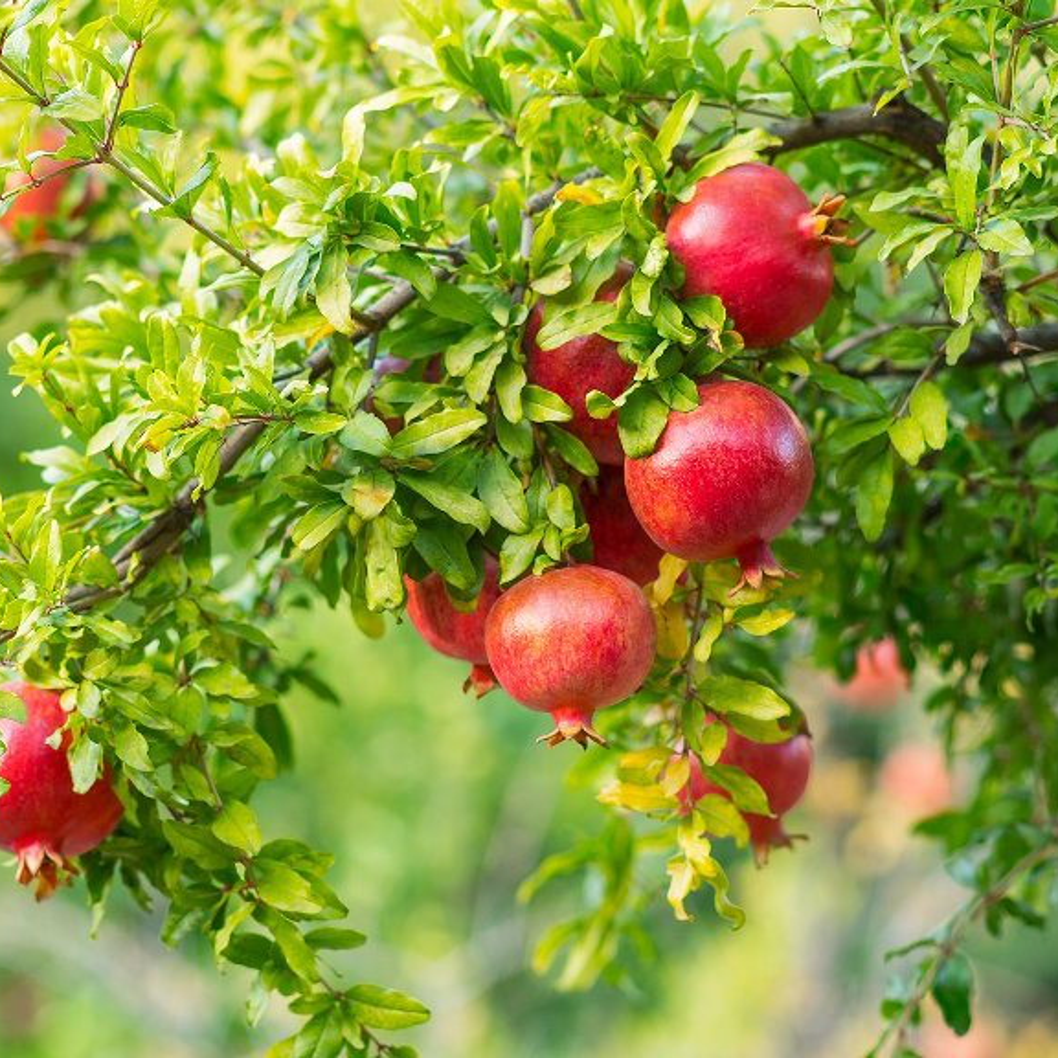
* **the ripe pomegranate @ x=32, y=796 depth estimate:** 1.20 meters
* **camera distance pixel x=979, y=533 minus the cluster of fruit @ x=667, y=485:** 0.29 meters
* **lens-to-pixel x=597, y=236 distance:** 1.16 meters
* **Distance (the cluster of fruit @ x=667, y=485, the ripe pomegranate @ x=32, y=796):** 0.32 meters
* **range pixel x=695, y=619 to pixel x=979, y=533:** 0.27 meters
* **pixel x=983, y=408 distance from viewpoint:** 1.42 meters
* **Euclidean pixel x=983, y=408–pixel x=597, y=236:** 0.35 meters
* **estimated depth of pixel x=695, y=619:** 1.24 meters
